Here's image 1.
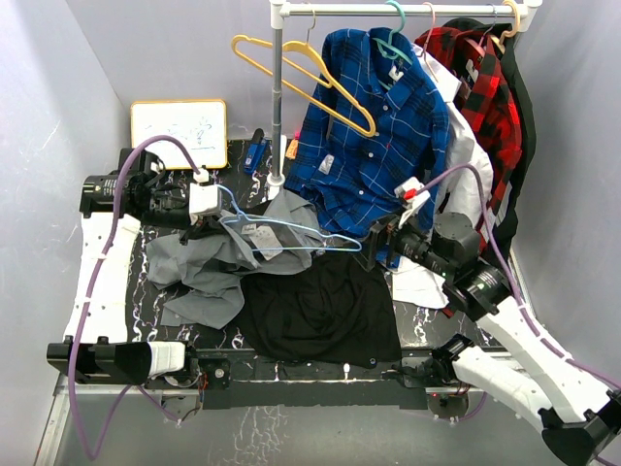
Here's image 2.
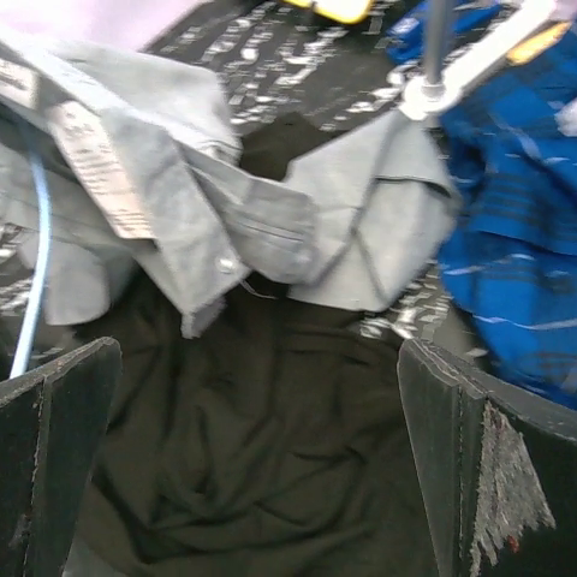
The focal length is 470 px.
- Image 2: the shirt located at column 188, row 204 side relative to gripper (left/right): Left.
